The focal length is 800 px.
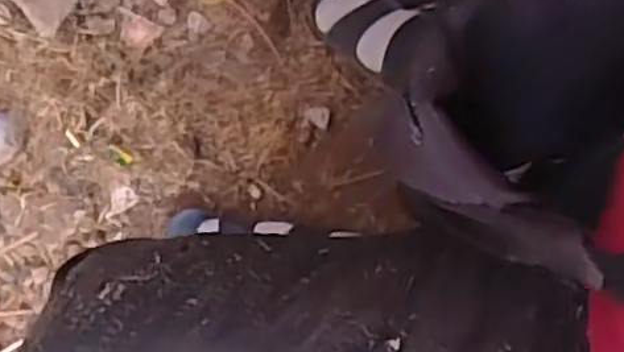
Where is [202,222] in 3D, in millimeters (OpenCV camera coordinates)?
(-105, 44, 753)

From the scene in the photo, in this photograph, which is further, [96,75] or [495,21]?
[96,75]

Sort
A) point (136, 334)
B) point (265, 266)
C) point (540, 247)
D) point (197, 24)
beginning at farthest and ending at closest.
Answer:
point (197, 24)
point (265, 266)
point (136, 334)
point (540, 247)

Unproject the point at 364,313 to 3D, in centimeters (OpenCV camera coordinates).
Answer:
(2.4, 6.5, 37.8)

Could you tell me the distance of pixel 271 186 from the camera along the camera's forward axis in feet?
2.574

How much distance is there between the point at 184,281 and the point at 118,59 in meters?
0.459

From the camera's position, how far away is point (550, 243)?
306 mm

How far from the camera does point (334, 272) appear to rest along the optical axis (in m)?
0.397

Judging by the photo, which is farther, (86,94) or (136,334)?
(86,94)

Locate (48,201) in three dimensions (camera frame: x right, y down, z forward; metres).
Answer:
(-0.252, 0.024, 0.741)

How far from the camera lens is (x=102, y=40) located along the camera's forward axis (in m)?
0.782

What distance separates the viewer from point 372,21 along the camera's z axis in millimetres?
806

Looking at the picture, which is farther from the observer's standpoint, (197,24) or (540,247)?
(197,24)

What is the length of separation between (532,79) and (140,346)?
0.216 m

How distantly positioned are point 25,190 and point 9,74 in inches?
4.66

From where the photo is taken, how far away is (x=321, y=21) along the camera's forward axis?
799 millimetres

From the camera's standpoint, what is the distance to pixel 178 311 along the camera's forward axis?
1.192 feet

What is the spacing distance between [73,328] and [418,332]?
0.161m

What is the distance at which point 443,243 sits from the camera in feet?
1.382

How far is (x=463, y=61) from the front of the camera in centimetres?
36.4

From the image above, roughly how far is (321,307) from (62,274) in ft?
0.438

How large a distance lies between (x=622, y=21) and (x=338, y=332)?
0.616 feet

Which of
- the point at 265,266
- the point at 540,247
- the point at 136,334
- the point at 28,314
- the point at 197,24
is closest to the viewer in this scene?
the point at 540,247
